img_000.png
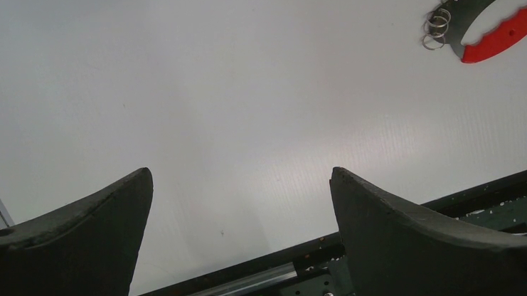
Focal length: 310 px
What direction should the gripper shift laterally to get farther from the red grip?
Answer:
Left.
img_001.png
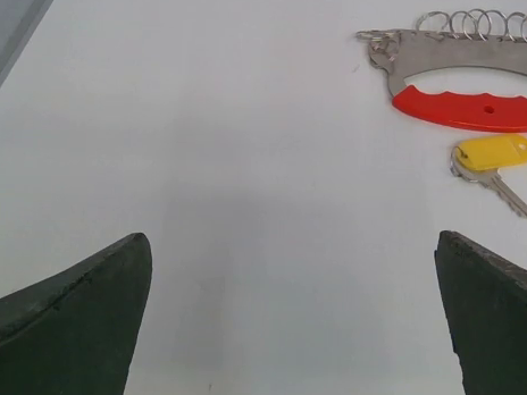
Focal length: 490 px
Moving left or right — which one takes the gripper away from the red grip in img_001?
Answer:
Left.
